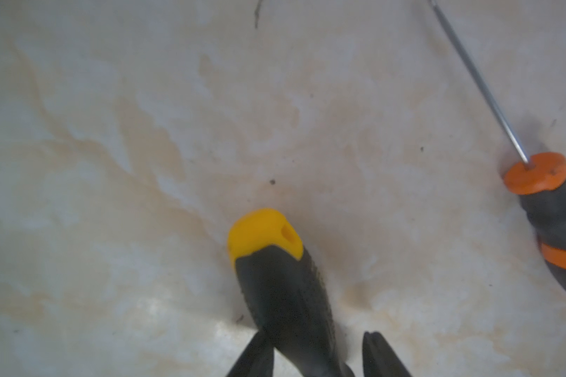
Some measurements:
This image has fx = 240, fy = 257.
sideways alignment to the black-and-yellow screwdriver seen at x=279, y=274: 0.9 centimetres left
up/down move to align with the black-and-yellow screwdriver seen at x=279, y=274 (tool frame): 3.8 centimetres up
